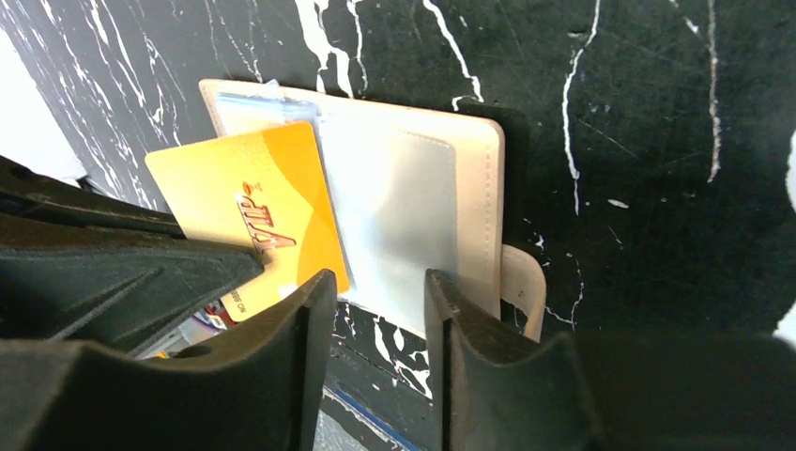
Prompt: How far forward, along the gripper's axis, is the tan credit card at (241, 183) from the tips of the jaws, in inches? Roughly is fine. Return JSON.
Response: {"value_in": 1}

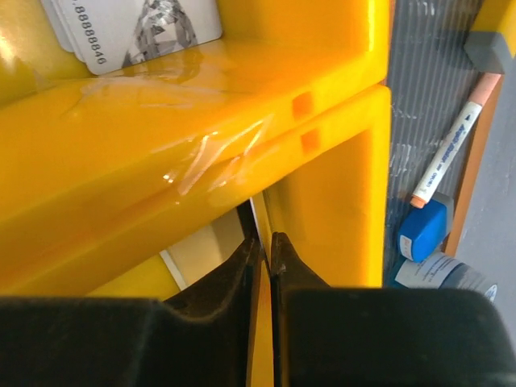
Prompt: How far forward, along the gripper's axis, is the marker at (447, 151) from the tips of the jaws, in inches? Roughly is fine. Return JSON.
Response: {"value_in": 5}

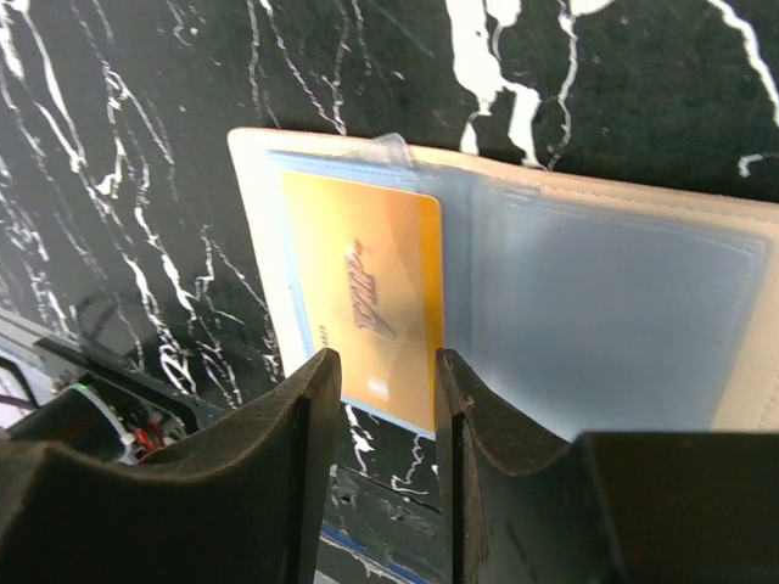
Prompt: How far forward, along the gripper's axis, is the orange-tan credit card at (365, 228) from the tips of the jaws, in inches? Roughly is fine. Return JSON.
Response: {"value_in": 1}

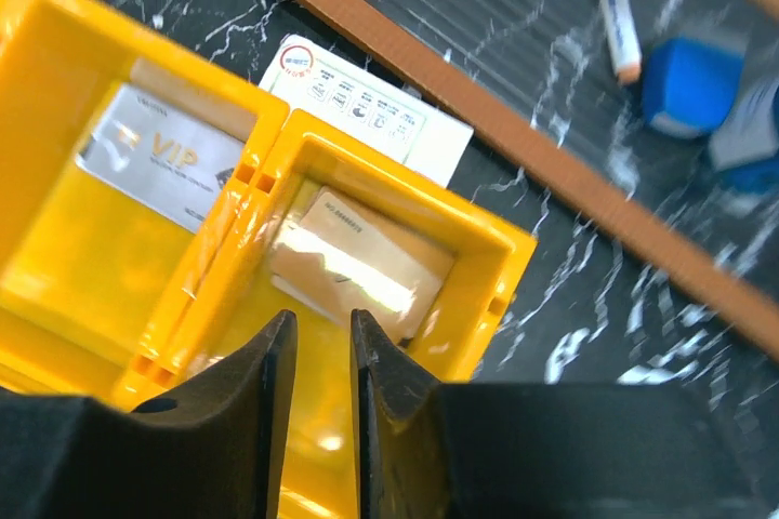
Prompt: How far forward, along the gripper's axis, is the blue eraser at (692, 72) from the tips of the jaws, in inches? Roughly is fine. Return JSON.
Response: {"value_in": 6}

